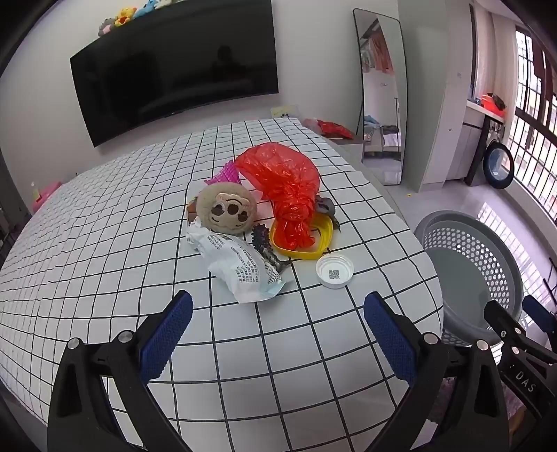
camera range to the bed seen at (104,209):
0.363 metres.
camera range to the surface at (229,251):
0.199 metres.
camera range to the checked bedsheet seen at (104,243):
0.283 metres.
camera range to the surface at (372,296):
0.100 metres.
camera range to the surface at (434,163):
1.345 metres.
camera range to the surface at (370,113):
1.273 metres.
